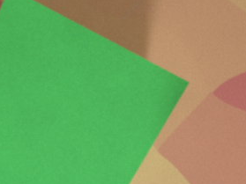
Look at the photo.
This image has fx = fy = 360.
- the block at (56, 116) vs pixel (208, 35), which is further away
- Pixel (208, 35)
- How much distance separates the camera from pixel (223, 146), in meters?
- 0.167 m
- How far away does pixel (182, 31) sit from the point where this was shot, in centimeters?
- 15.7 cm
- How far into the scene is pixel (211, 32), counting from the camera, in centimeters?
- 15.9 cm
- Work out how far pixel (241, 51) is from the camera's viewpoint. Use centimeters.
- 16.2 cm
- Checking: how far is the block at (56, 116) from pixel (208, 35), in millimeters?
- 84 mm
